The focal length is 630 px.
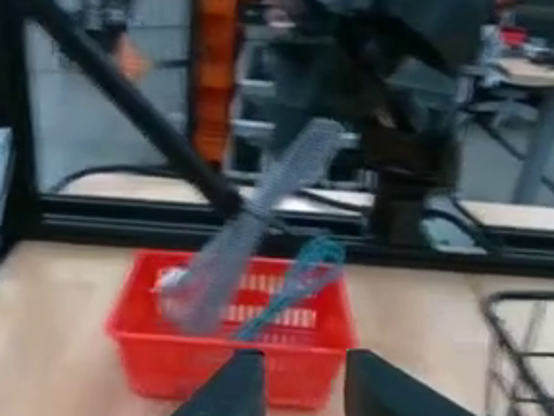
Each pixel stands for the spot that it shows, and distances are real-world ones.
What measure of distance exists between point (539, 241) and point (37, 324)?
1.577 ft

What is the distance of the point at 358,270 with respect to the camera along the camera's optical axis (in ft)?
1.903

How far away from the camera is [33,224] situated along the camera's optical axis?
22.41 inches

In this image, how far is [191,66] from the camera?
2313 millimetres

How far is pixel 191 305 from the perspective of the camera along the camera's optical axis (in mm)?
417

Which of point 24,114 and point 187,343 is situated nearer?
point 187,343

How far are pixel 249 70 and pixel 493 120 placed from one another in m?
2.365

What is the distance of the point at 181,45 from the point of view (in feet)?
7.795

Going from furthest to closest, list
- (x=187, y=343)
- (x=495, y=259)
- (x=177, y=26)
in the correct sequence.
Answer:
(x=177, y=26), (x=495, y=259), (x=187, y=343)

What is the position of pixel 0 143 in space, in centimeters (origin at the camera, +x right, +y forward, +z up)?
(-23.4, 52.2, 5.4)

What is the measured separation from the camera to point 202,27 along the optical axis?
2.264 meters

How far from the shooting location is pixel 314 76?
0.394m

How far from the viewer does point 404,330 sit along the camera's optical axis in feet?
1.625

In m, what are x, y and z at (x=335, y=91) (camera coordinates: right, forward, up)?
(0.036, 0.405, 0.072)

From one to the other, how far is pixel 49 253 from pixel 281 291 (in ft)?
0.797

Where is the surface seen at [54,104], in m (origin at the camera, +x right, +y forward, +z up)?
(-1.285, 3.602, 0.590)

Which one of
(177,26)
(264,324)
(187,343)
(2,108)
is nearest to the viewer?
(187,343)

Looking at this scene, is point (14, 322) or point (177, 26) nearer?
point (14, 322)

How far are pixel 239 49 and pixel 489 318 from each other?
6.956ft

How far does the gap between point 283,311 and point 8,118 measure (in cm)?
28.4

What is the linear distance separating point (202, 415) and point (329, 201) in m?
0.627

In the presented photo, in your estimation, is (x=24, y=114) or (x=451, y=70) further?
(x=24, y=114)

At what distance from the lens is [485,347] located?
48.3 cm
